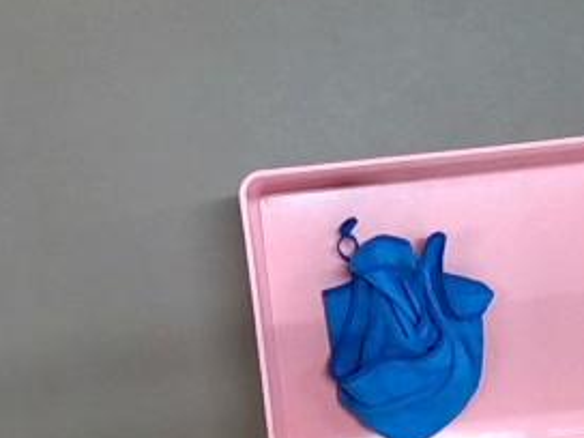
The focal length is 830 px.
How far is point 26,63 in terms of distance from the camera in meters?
0.618

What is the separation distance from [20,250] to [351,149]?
0.849 feet

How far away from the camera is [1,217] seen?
2.034 ft

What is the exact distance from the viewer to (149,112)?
0.621 m

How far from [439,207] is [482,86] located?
0.307ft

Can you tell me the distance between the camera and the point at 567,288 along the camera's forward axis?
0.635m

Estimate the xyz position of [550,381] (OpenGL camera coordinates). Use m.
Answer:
(0.200, -0.126, -0.637)

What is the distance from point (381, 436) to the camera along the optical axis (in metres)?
0.633

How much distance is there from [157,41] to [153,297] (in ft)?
0.619

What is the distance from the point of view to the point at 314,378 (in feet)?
2.074

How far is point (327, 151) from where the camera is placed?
626 millimetres

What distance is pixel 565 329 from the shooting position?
0.636m

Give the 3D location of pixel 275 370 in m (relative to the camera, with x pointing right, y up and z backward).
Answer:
(-0.012, -0.117, -0.630)

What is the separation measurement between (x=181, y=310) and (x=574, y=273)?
300 millimetres

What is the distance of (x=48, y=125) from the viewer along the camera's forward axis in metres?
0.619

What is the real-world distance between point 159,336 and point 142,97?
0.584 feet

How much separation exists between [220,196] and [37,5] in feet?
0.629

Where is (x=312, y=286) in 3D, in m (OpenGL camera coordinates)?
(0.015, -0.052, -0.630)
